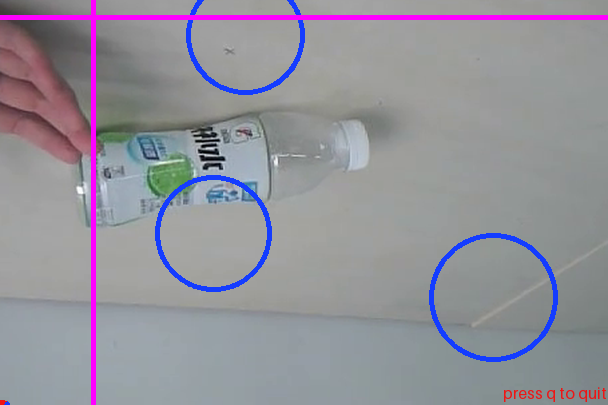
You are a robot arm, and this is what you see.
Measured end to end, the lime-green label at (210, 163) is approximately thirteen centimetres.
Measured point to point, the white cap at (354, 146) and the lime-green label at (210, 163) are twelve centimetres apart.
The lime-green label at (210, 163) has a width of six centimetres.
